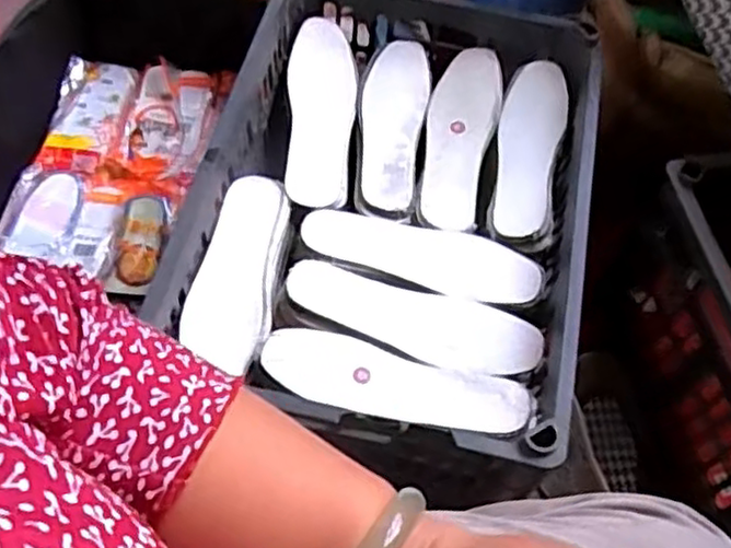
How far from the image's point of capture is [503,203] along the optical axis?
75.6cm

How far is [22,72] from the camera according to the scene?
3.210 feet

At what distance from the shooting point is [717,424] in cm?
73.4

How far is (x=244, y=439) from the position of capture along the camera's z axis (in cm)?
31.5

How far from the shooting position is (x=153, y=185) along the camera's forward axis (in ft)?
3.070

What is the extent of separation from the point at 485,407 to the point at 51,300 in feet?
1.294

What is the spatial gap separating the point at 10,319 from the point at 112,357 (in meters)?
0.047

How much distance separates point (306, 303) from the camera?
0.677 meters

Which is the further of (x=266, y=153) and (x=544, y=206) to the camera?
(x=266, y=153)

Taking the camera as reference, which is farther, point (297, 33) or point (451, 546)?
point (297, 33)

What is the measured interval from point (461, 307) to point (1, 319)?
0.463 m

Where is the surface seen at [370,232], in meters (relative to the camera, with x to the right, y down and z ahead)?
(0.005, -0.039, 0.729)

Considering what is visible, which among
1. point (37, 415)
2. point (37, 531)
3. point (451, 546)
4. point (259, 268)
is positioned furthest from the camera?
point (259, 268)

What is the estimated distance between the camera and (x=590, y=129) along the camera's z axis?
0.751 metres

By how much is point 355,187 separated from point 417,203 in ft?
0.208

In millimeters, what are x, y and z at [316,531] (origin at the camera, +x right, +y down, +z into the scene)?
(-20, 103, 303)

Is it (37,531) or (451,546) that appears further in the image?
(451,546)

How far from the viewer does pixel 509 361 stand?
65.7 centimetres

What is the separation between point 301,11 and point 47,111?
41.3 centimetres

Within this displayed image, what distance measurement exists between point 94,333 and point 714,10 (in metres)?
0.683

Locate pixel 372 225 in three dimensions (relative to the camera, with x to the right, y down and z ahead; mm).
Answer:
(7, -46, 735)

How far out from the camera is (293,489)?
307mm

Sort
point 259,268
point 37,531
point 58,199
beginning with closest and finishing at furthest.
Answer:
1. point 37,531
2. point 259,268
3. point 58,199
